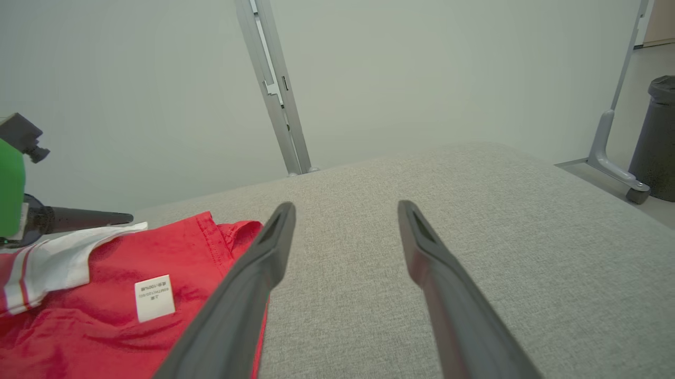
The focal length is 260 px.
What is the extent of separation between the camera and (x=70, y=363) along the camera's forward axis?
0.195 metres

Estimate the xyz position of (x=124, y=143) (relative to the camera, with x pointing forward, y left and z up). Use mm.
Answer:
(687, 577, 120)

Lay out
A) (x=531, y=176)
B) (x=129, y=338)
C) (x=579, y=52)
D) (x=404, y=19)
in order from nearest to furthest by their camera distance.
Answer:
(x=129, y=338) < (x=531, y=176) < (x=404, y=19) < (x=579, y=52)

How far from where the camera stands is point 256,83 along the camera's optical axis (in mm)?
655

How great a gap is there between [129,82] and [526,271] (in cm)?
84.9

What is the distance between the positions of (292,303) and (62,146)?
85.8 cm

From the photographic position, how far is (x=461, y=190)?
0.334m

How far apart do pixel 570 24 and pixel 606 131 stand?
1.240ft

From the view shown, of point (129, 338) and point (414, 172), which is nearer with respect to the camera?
point (129, 338)

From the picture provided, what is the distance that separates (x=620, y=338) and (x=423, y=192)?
21.9 centimetres

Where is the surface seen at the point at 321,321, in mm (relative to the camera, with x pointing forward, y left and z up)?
(211, 13, -109)

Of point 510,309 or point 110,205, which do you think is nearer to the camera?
point 510,309

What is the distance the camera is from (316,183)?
0.420 meters

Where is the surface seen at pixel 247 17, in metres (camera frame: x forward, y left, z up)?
(0.586, 0.207, 0.392)

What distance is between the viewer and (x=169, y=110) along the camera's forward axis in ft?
2.171

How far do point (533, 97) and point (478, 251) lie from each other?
29.35 inches

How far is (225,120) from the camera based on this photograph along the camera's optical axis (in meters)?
0.690

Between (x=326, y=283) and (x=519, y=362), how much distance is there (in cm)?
20.1

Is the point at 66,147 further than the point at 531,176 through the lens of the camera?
Yes

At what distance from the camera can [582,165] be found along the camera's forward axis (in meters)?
0.892

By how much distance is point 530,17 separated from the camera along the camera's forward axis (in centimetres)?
64.3

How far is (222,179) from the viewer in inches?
30.17

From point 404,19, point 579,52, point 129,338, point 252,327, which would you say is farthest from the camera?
point 579,52
